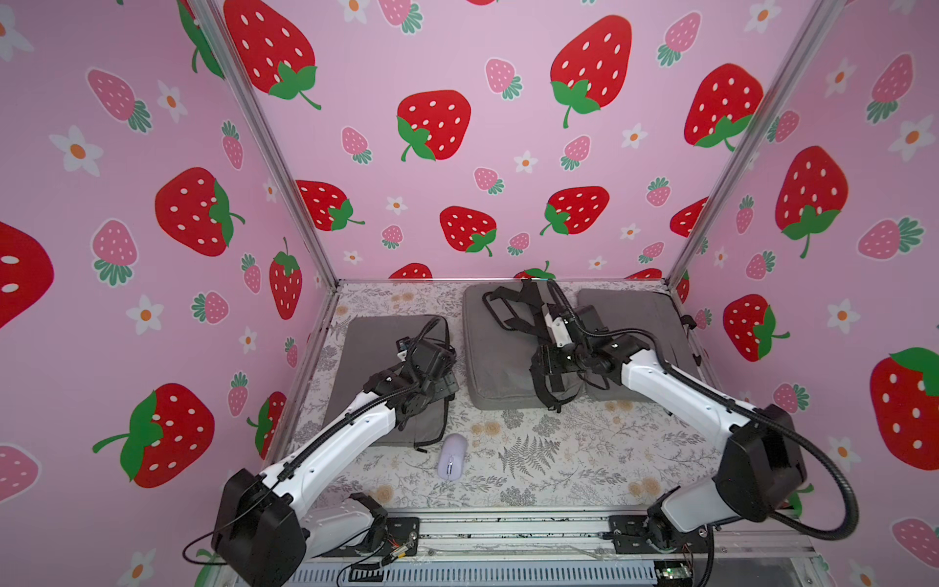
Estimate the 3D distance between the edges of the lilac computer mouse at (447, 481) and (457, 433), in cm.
11.1
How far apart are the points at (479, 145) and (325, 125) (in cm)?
37.9
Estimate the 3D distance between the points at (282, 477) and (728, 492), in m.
0.565
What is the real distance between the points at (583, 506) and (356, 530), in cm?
48.4
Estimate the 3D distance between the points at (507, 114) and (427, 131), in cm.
20.1
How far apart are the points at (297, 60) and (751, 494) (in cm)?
110.8
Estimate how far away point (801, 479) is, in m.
0.458
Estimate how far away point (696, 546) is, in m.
0.739
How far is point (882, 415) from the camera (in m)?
0.612
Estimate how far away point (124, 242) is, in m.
0.551
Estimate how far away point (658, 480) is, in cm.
83.1
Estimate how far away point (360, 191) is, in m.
1.012
